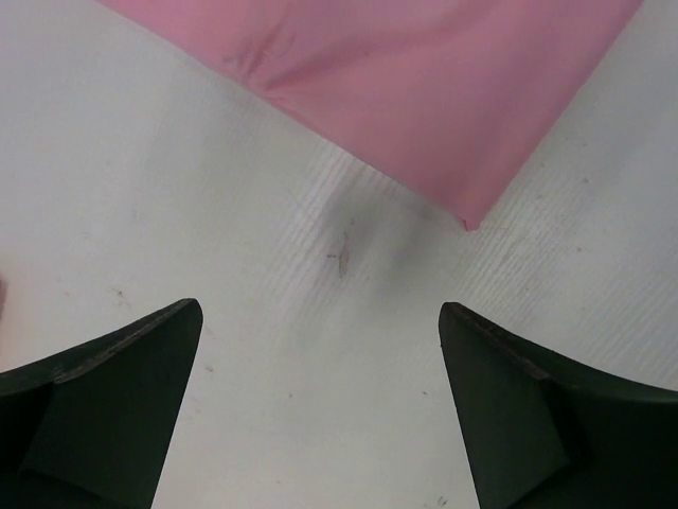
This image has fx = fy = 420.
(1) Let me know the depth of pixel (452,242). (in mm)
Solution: I'd estimate 250 millimeters.
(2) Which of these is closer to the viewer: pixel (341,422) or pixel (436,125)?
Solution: Pixel (436,125), I think.
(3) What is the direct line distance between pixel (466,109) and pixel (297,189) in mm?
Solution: Around 109 millimeters, point to point.
